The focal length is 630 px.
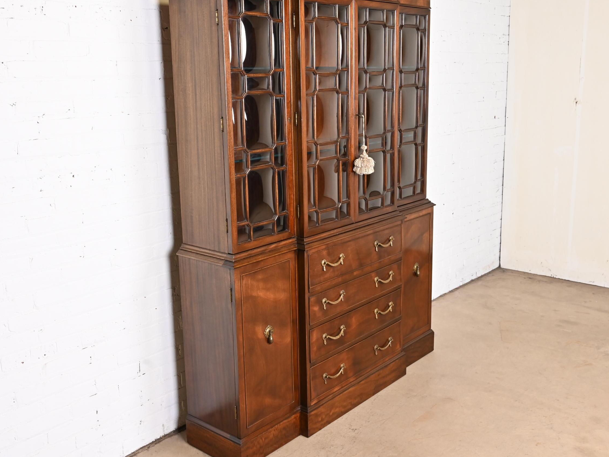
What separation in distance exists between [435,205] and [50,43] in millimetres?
2588

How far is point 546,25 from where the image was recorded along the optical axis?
5.00 meters

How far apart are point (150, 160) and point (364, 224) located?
3.64ft

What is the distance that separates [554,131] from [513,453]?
121 inches

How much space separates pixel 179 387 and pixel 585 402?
208 cm

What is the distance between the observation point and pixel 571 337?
161 inches

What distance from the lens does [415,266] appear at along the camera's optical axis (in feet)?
12.1

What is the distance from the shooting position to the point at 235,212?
2.59m

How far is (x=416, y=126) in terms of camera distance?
360cm

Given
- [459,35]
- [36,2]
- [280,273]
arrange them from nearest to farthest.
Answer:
[36,2], [280,273], [459,35]

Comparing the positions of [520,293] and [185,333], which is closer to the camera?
[185,333]

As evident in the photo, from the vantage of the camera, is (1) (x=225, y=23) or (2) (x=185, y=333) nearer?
(1) (x=225, y=23)

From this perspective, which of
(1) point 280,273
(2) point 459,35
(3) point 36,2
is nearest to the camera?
(3) point 36,2

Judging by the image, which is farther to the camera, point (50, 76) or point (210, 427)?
point (210, 427)

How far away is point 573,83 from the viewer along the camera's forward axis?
4937 mm

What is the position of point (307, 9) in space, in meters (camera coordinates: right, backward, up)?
(0.01, -2.74, 0.96)

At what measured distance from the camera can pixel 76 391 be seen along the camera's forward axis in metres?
2.68

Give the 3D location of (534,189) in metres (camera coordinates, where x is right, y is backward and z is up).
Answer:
(1.94, -5.29, 0.33)

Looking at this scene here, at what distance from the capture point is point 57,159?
2.50 metres

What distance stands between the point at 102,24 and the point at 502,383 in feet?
8.90

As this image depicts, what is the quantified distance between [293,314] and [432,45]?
239 centimetres

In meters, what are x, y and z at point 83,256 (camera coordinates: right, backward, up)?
(-0.91, -2.64, -0.11)

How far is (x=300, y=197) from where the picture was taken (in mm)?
2856
